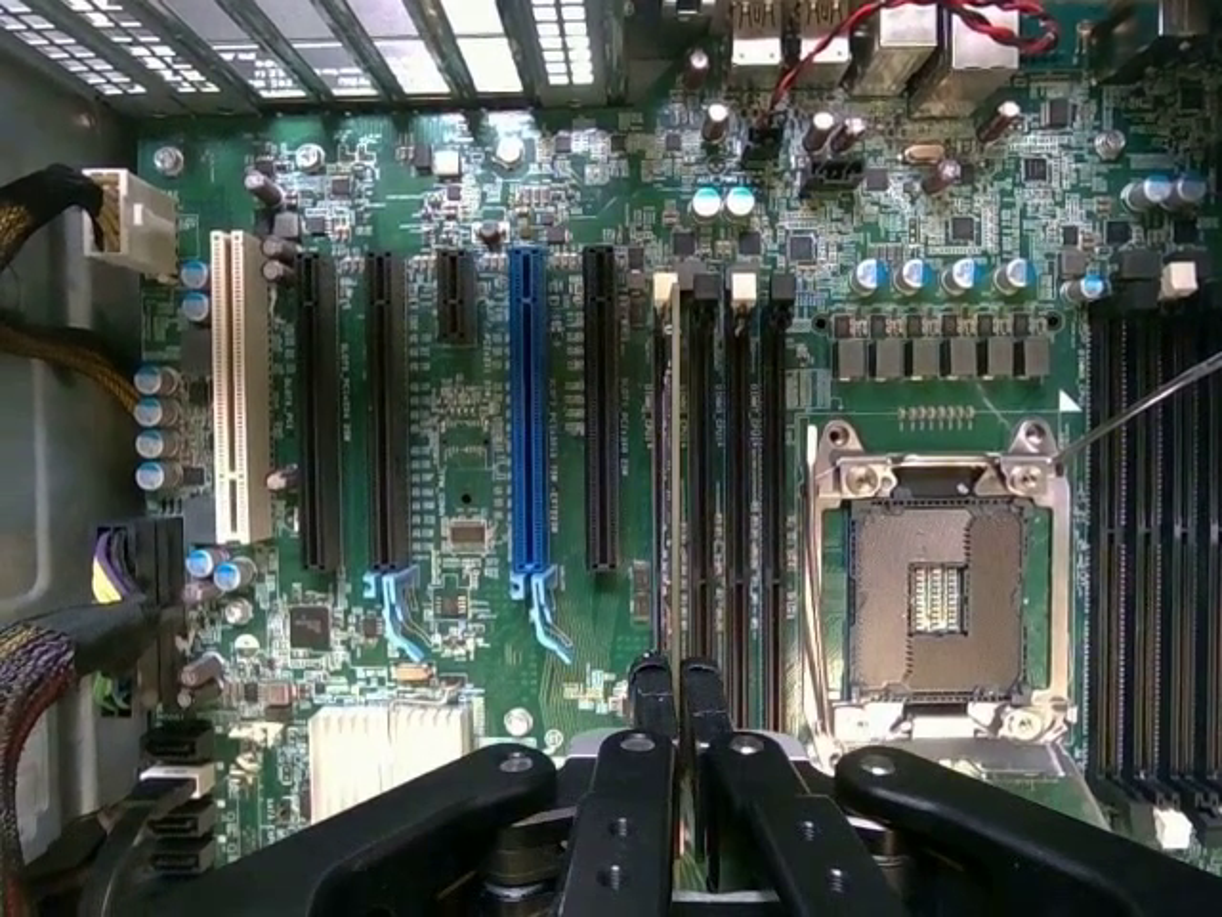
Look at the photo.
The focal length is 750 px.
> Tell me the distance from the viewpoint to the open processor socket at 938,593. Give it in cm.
21.4 cm.
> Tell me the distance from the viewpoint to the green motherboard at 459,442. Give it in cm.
21.8 cm.
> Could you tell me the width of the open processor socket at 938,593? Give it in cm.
7.7 cm.
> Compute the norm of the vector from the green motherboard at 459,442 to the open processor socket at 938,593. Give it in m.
0.144 m.
